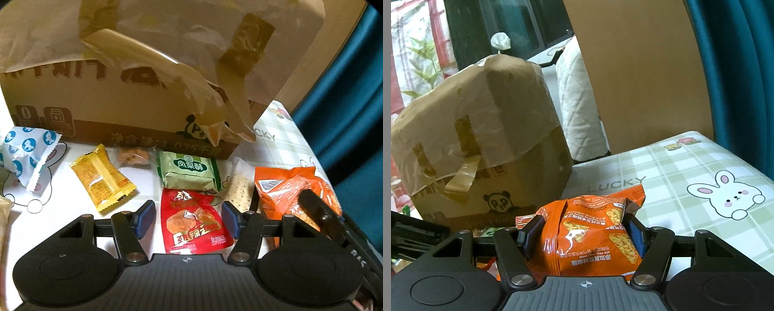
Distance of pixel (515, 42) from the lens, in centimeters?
Roughly 156.6 cm
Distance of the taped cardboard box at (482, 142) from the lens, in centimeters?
Roughly 22.5 cm
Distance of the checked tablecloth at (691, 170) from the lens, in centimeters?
Roughly 27.0 cm
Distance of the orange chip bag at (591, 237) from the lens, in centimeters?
Roughly 10.5 cm
